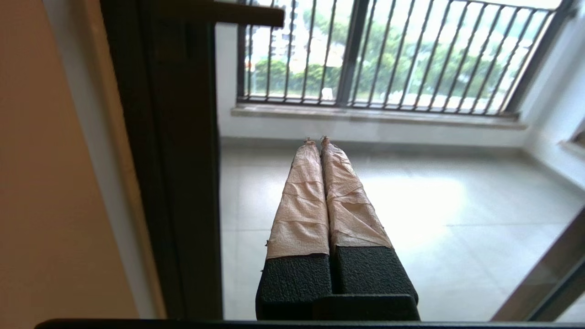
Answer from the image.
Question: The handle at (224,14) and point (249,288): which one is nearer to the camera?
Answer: The handle at (224,14).

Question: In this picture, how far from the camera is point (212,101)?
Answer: 34.4 centimeters.

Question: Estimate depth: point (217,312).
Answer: 57.4 centimeters.

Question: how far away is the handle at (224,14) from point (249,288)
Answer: 114.5 centimeters.

